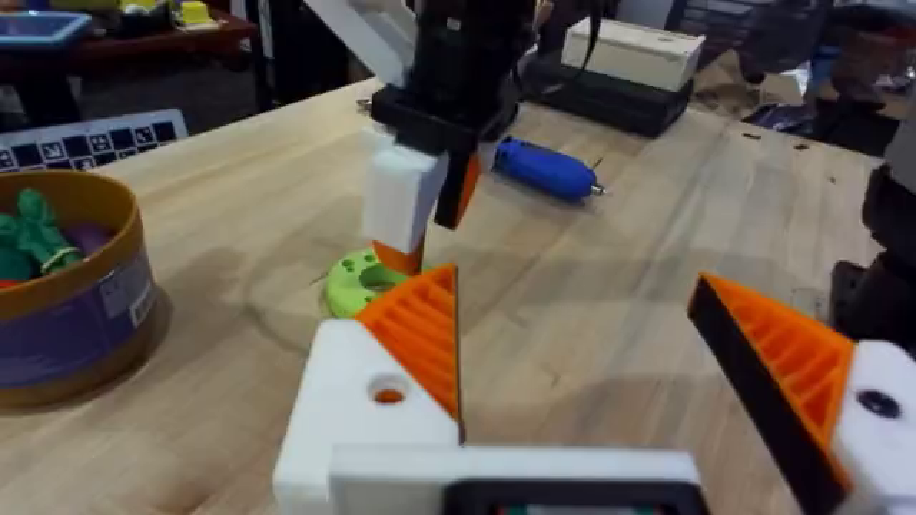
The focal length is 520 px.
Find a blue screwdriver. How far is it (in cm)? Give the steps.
Pixel: (536, 165)
Edges: (542, 191), (558, 151)
Size in the image = sqrt((558 - 542)^2 + (191 - 151)^2) = 43 px
Real size ≈ 4.7 cm
Distance from the camera = focal length * real size / size in the image = 520 * 4.7 / 43 = 56.8 cm
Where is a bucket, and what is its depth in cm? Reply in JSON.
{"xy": [78, 315], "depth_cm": 29.7}
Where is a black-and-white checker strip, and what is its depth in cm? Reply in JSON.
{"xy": [80, 145], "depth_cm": 135.7}
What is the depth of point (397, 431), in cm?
12.1
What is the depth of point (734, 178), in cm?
67.8
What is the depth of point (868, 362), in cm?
15.2
